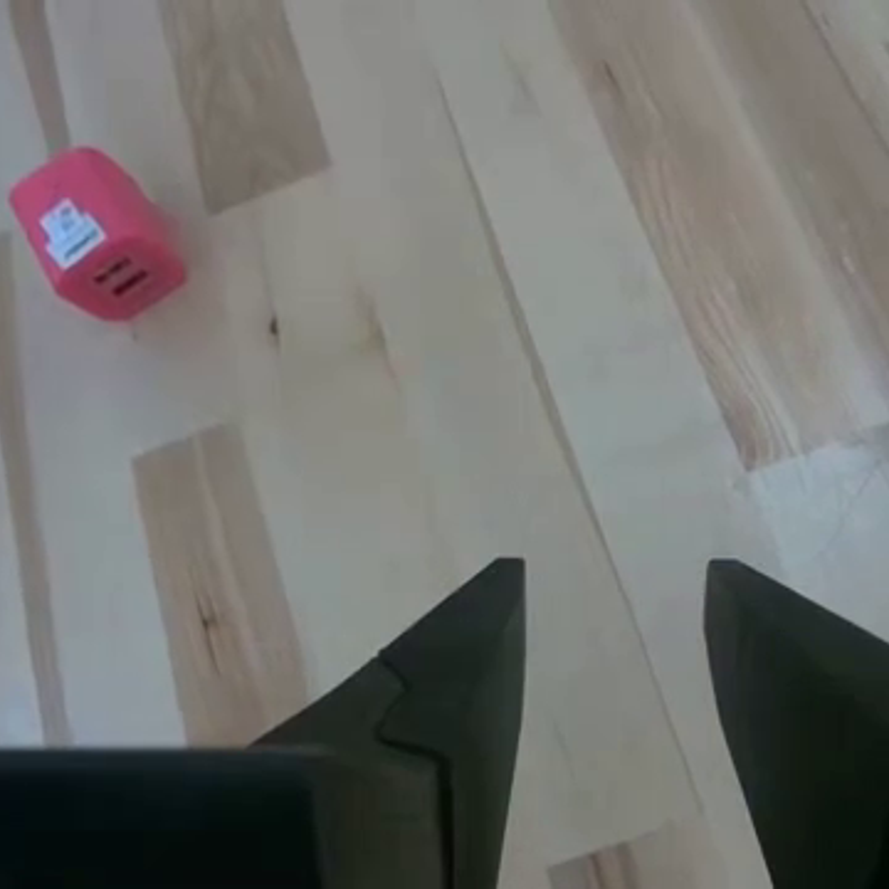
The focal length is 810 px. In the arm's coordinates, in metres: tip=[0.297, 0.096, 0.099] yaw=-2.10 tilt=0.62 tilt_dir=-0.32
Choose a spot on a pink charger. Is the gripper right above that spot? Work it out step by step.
Pink charger: at (97, 230)
Going straight down, the gripper lands at: (646, 618)
Error right in the image ≈ -0.160 m
Error up in the image ≈ 0.114 m
Image right, in the arm's axes = (cos(yaw), sin(yaw)) = (cos(-2.10), sin(-2.10)) = (-0.505, -0.863)
Image up, in the arm's axes = (-sin(yaw), cos(yaw)) = (0.863, -0.505)
Move = error right * image right + error up * image up = -0.160 * (-0.505, -0.863) + 0.114 * (0.863, -0.505) = (0.179, 0.081) m
Target = tip + move = (0.297, 0.096) + (0.179, 0.081) = (0.476, 0.177) m
Length of the move = sqrt(0.179^2 + 0.081^2) = 0.196 m
Lined up (within 0.02 m)? 0.196 >= 0.02, so no
